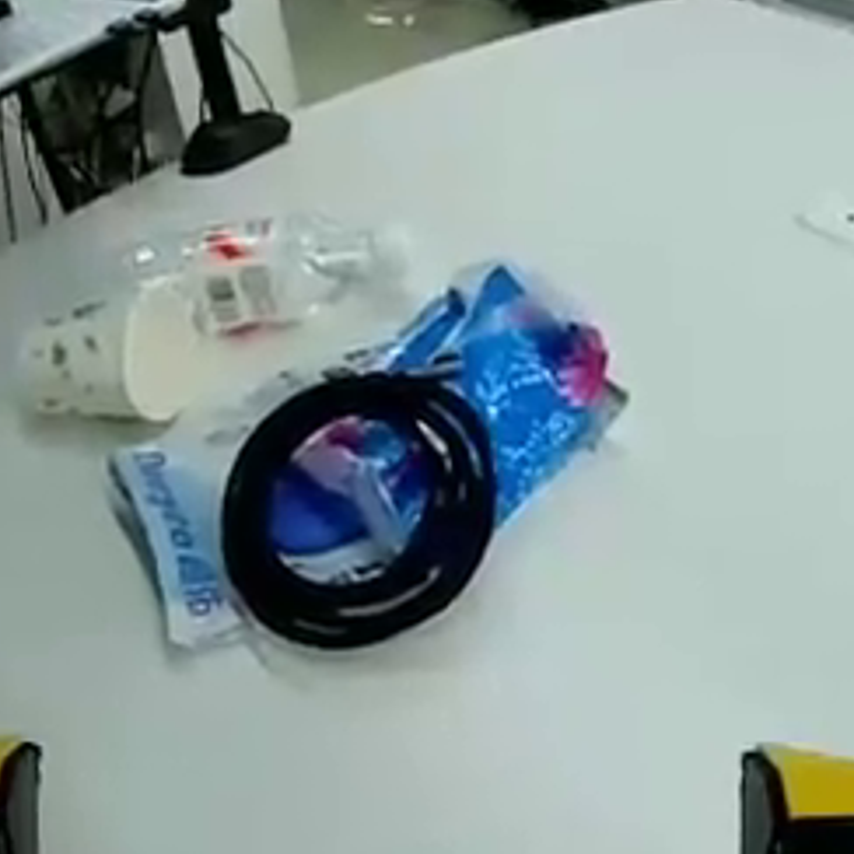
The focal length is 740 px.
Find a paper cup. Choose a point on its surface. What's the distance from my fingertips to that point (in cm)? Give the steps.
Where the fingertips would meet: pixel (431, 705), depth: about 12.8 cm
Paper cup: pixel (113, 355), depth: about 33.9 cm
Forward = object depth - fingertip depth = 33.9 - 12.8 = 21.1 cm
Right of the fingertips: about -13.4 cm
Down from the fingertips: about -7.9 cm
Total distance = sqrt(forward^2 + right^2 + down^2) = sqrt(21.1^2 + (-13.4)^2 + (-7.9)^2) = 26.2 cm
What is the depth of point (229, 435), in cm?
34.6
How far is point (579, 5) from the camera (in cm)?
301.5
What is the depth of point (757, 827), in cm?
8.3
